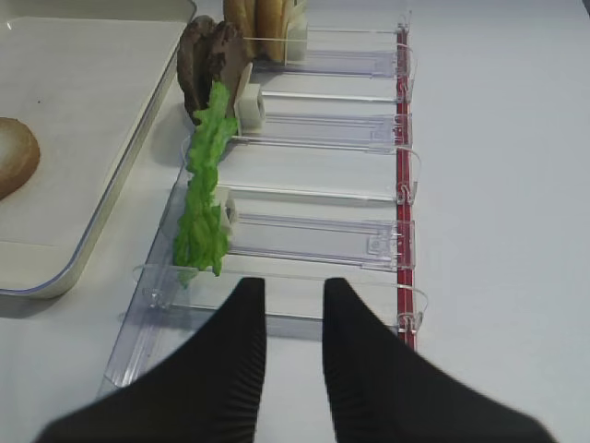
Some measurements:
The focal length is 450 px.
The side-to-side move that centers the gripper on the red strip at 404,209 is 8 centimetres right.
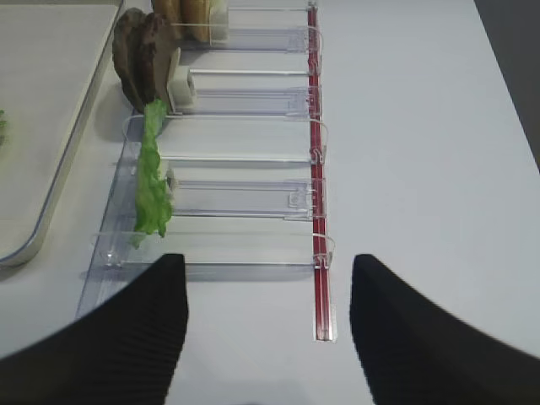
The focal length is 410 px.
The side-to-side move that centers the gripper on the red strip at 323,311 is 4 centimetres right.
